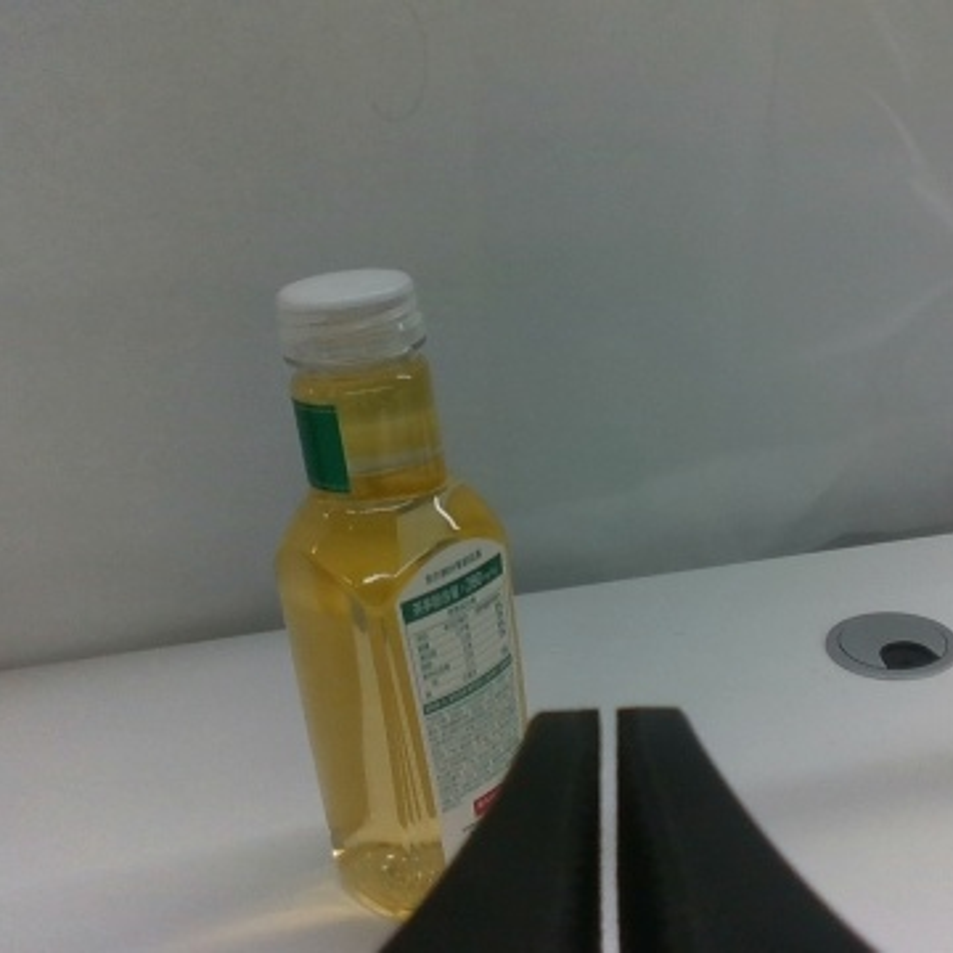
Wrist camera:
Does the hand's line of travel pass the yellow-liquid bottle at a distance of 0.05 m or less? (Y/N) Answer: N
find the forward offset of the yellow-liquid bottle from the fingertips along the gripper's axis
Roughly is fine. Answer: 0.20 m
